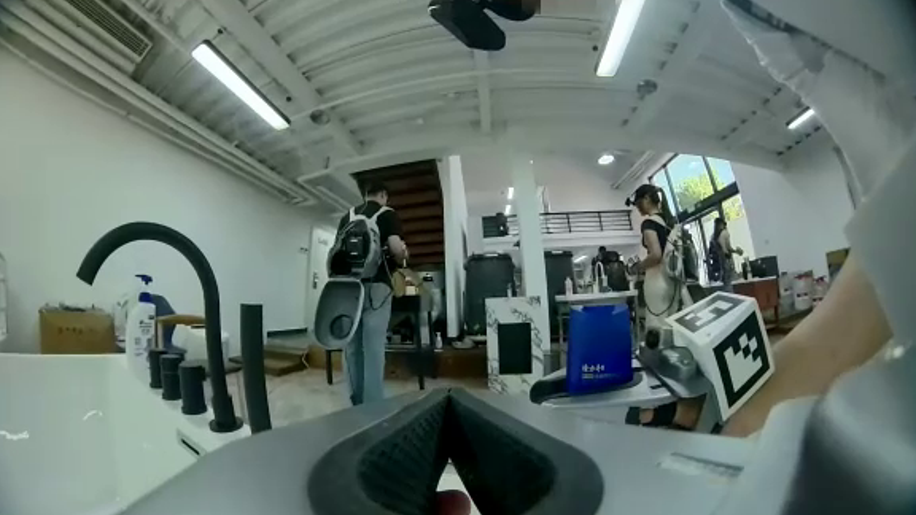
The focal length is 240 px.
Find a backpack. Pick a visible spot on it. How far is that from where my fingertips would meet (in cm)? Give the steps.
Where the fingertips would meet: at (469, 380), depth ~ 11.0 cm
Backpack: at (358, 250), depth ~ 143.6 cm
Ahead = object depth - fingertip depth = 143.6 - 11.0 = 132.6 cm
Right of the fingertips ~ -59.8 cm
Down from the fingertips ~ -17.8 cm
Straight-line distance = sqrt(ahead**2 + right**2 + down**2) = sqrt(132.6**2 + (-59.8)**2 + (-17.8)**2) = 146.5 cm
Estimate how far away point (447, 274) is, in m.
2.756
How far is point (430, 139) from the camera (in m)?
2.661
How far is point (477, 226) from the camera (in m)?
4.134
